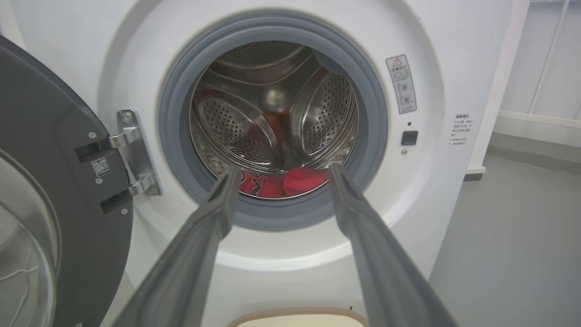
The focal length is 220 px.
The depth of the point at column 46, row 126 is 0.223m.
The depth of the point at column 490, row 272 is 0.633m.
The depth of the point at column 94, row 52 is 0.262m.
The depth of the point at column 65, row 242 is 0.248m.
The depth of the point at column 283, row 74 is 0.665m.
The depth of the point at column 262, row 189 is 0.594m.
